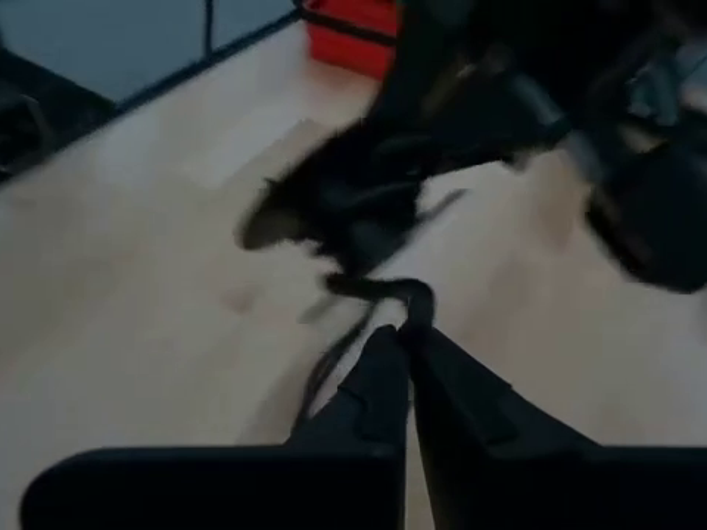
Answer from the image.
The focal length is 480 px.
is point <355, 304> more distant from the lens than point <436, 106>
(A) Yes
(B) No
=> A
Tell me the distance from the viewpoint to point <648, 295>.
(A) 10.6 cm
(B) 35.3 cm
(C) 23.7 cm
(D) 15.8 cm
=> B
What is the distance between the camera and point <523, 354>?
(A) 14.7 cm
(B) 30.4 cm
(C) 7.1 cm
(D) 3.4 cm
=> B
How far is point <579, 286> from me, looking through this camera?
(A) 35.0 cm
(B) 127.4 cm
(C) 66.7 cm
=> A
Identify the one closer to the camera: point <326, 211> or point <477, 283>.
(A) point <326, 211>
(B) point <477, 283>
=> A
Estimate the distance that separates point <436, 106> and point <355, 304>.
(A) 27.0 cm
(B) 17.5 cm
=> B
